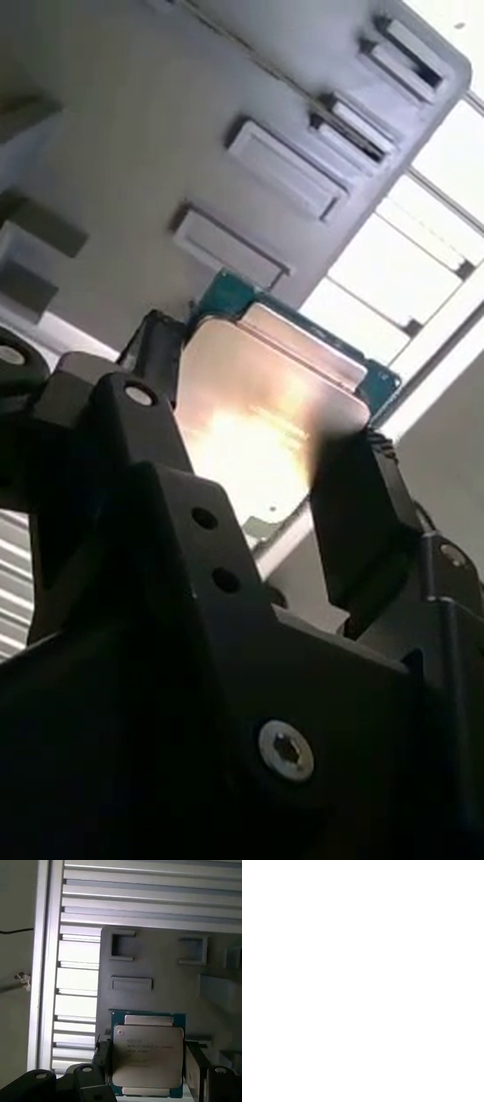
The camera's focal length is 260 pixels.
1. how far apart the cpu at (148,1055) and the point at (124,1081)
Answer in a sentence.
A string stretched from the cpu at (148,1055) to the point at (124,1081) would measure 0.8 inches.
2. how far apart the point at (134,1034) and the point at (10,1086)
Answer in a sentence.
A string stretched from the point at (134,1034) to the point at (10,1086) would measure 3.1 inches.
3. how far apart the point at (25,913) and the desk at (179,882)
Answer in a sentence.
A string stretched from the point at (25,913) to the desk at (179,882) would measure 39.7 inches.
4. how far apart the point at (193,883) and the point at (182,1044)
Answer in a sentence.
A string stretched from the point at (193,883) to the point at (182,1044) would measure 10.9 inches.
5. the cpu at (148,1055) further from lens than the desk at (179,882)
No
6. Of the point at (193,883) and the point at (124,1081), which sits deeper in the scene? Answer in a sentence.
Between the point at (193,883) and the point at (124,1081), the object deeper in the scene is the point at (193,883).
